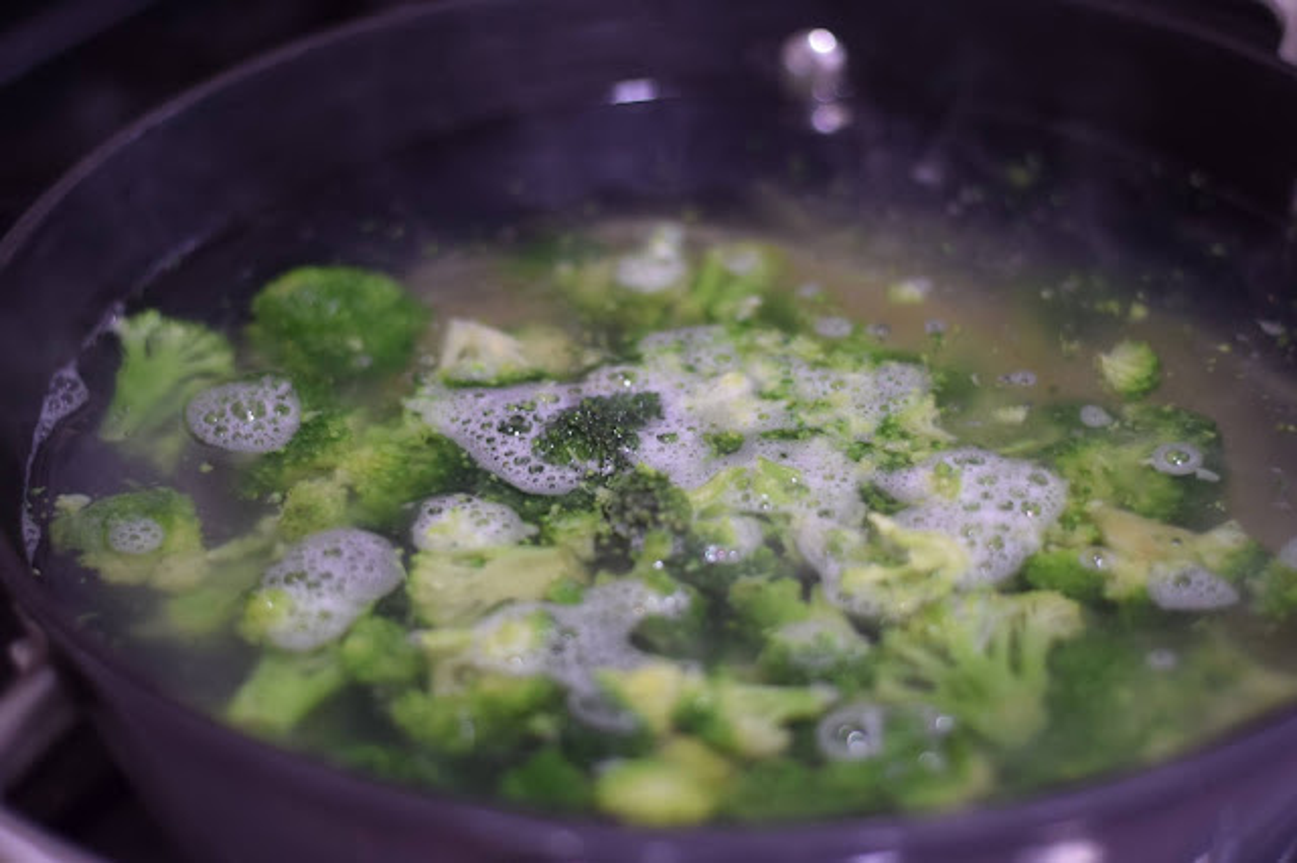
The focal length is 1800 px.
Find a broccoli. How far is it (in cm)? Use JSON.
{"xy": [357, 471], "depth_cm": 34.2}
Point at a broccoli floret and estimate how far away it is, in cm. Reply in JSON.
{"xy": [981, 661], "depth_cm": 29.9}
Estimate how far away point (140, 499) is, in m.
0.335
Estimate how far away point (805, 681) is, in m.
0.298
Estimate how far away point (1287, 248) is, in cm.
39.1
